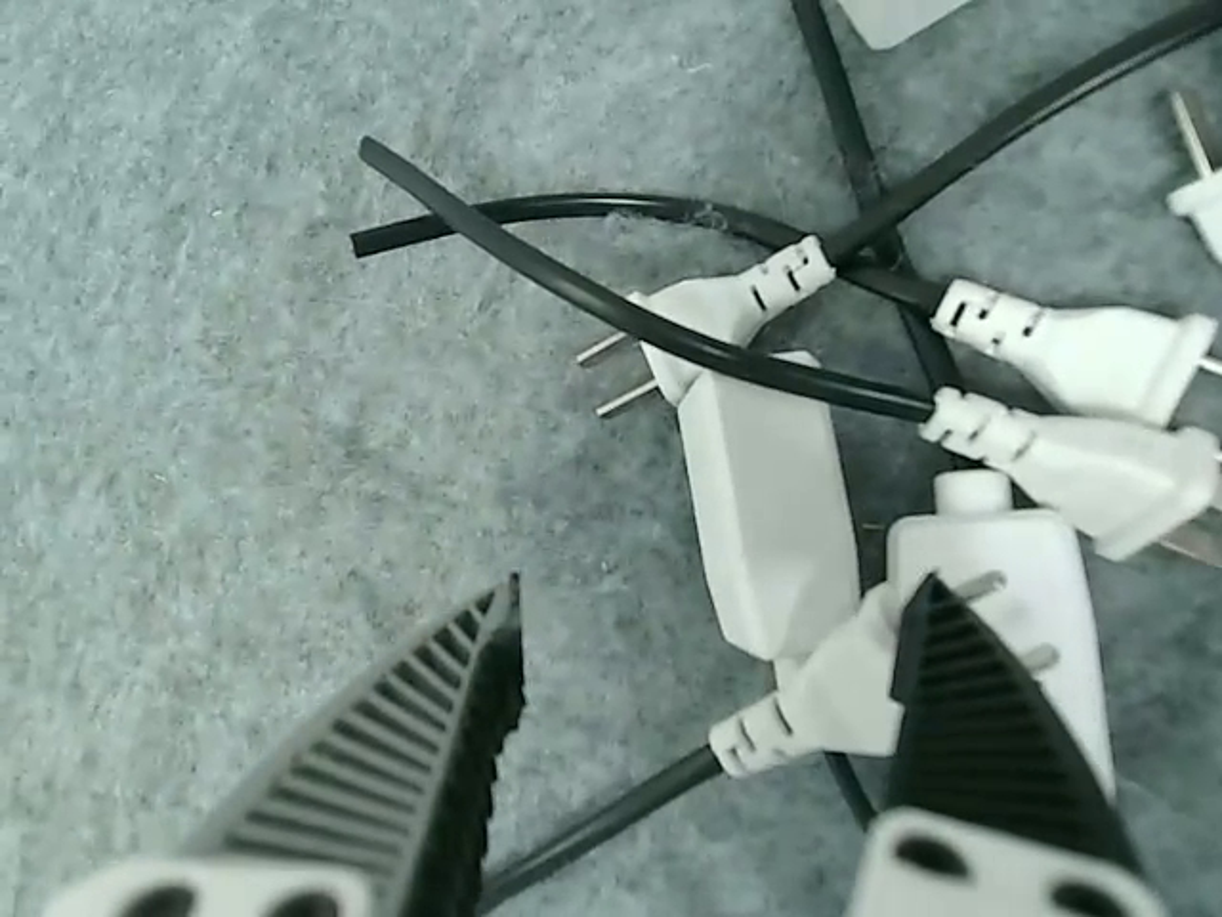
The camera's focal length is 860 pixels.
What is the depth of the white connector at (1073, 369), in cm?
13.6
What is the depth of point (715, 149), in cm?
16.7
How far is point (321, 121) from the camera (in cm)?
19.7
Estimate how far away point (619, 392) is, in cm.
16.9
